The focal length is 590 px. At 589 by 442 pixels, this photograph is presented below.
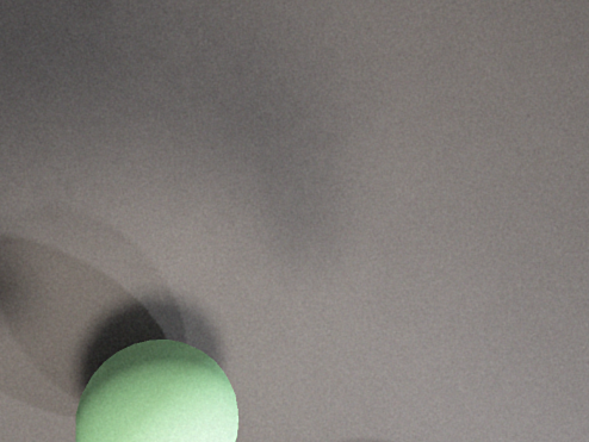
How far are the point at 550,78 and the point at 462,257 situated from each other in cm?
6.4

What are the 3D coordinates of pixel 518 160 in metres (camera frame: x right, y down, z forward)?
(0.073, -0.020, 0.195)

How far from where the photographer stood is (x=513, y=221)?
198 mm

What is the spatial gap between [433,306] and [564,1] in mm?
105

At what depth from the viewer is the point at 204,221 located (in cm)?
16.2

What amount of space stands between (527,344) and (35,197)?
6.61 inches

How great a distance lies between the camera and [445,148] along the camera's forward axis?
18.5cm

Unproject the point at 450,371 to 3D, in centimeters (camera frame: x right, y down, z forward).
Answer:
(5.3, 5.1, 20.0)

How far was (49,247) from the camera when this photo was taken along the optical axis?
0.149 m

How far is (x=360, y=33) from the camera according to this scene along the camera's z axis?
0.169m

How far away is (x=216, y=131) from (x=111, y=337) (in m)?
0.063

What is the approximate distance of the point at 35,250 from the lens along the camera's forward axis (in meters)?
0.148

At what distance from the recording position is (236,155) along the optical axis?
0.162m

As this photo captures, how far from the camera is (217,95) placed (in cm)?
15.8
